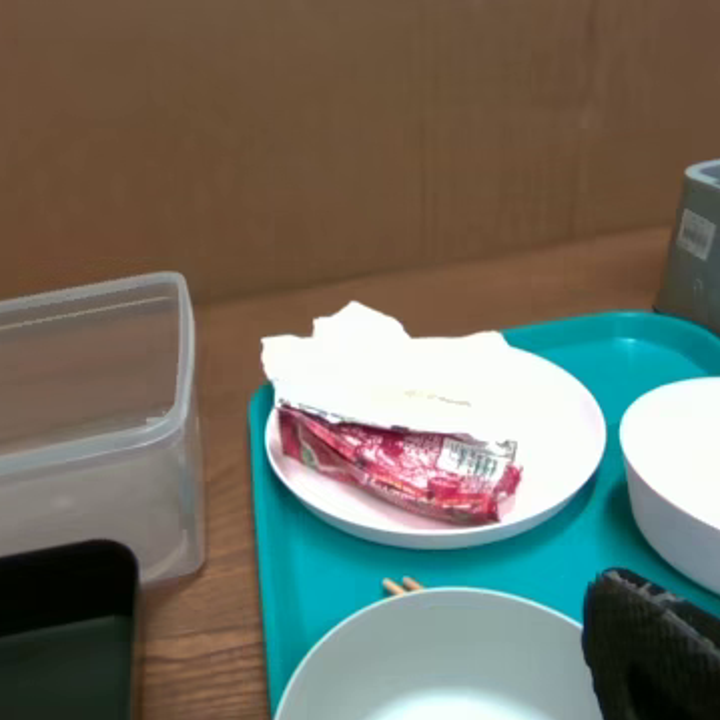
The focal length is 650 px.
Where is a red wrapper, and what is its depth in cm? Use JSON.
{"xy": [446, 478], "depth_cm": 32.6}
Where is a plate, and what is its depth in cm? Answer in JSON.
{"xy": [544, 414], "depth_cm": 38.2}
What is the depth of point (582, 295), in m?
0.528
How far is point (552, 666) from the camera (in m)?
0.222
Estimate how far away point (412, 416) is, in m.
0.369
